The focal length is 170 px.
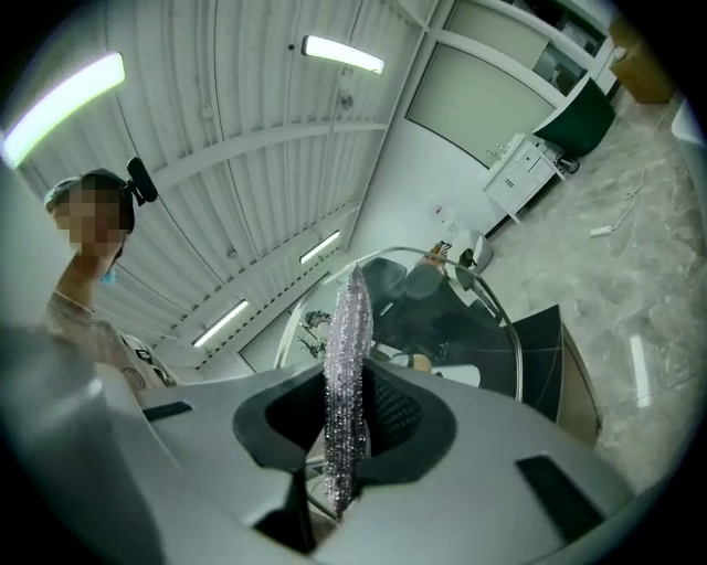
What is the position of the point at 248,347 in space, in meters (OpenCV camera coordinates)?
(-2.690, 1.764, 3.776)

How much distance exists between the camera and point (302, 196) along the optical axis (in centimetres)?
251.1

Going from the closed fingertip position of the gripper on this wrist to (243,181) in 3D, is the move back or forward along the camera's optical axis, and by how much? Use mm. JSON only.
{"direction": "forward", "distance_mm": 1412}

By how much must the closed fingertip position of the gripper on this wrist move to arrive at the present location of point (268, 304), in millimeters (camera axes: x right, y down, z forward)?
(-2234, 617, 4146)

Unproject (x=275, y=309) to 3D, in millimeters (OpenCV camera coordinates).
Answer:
(-2051, 816, 4262)

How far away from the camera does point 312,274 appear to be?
16.357 feet

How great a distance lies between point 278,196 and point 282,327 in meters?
3.321

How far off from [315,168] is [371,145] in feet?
4.825

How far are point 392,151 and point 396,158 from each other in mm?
152

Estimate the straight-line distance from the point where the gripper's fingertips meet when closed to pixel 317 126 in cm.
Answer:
234.9

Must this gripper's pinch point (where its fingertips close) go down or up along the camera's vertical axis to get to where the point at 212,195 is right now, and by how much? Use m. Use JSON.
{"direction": "up", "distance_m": 0.920}

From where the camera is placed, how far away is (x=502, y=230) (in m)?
2.187

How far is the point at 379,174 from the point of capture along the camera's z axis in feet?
10.801

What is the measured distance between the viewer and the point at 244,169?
4.673ft

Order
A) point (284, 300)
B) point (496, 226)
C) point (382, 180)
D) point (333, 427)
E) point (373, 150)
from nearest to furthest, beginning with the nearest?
point (333, 427), point (496, 226), point (373, 150), point (382, 180), point (284, 300)

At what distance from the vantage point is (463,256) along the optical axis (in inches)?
94.75

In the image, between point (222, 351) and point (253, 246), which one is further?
point (222, 351)

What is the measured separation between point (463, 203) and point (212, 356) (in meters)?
6.608

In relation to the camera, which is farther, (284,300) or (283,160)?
(284,300)

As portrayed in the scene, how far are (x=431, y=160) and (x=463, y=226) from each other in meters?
1.356

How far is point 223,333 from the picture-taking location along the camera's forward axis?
3.218 m

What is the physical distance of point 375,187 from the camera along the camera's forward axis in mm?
3538

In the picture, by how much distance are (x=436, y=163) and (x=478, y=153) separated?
751mm

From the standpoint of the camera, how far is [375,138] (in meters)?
2.675

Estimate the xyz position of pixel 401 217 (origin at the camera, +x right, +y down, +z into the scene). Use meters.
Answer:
(1.137, -1.400, 3.588)

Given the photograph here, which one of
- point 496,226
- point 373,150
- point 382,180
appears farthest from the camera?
point 382,180
